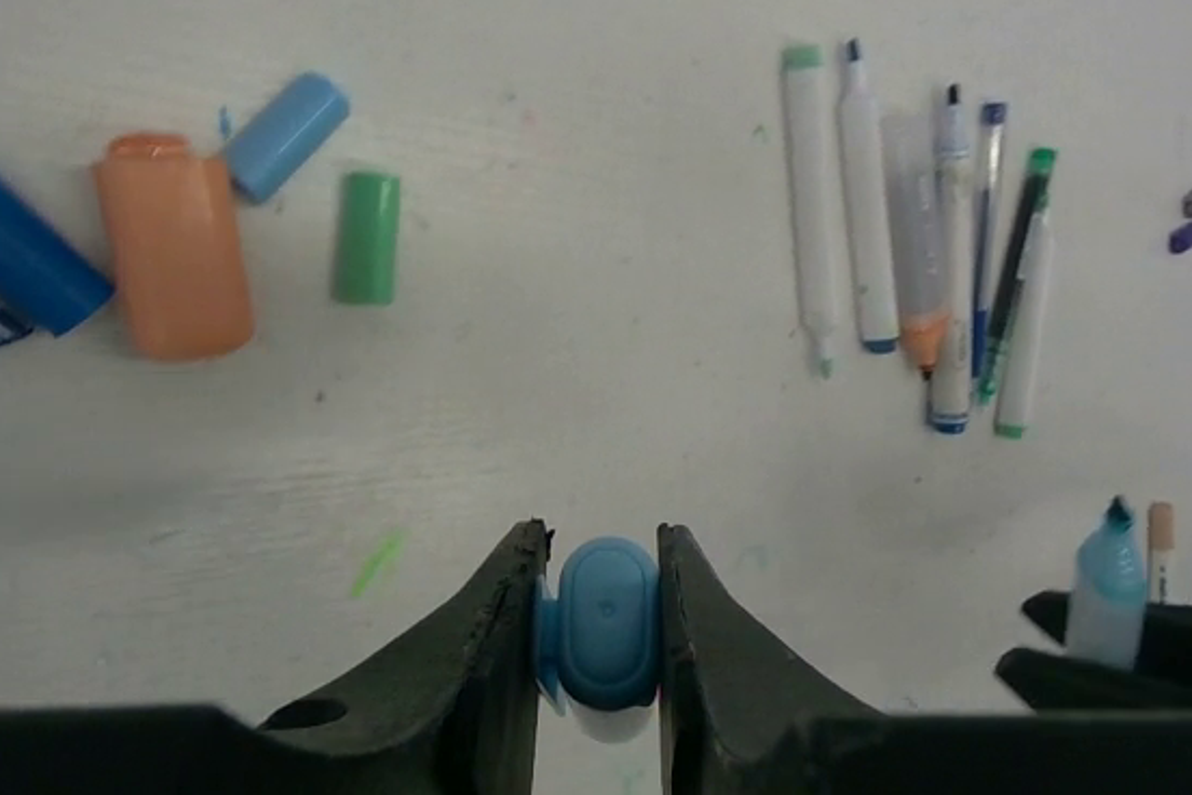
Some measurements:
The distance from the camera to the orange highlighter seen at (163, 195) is 16 cm.
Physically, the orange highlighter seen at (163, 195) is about 5 cm in length.
